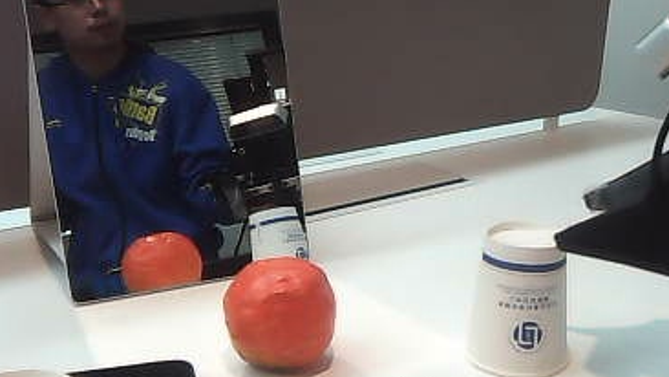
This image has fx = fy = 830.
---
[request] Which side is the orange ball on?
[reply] Left.
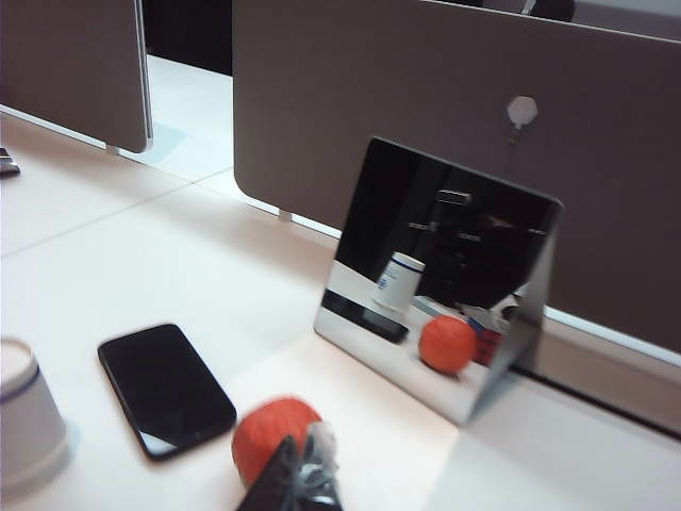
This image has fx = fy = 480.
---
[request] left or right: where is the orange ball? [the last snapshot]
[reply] Right.
